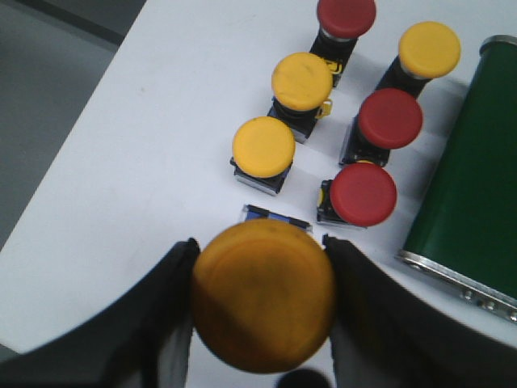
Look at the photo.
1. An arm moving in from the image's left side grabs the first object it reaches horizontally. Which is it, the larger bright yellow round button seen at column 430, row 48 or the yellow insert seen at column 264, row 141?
the yellow insert
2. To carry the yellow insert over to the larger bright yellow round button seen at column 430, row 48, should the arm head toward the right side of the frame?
yes
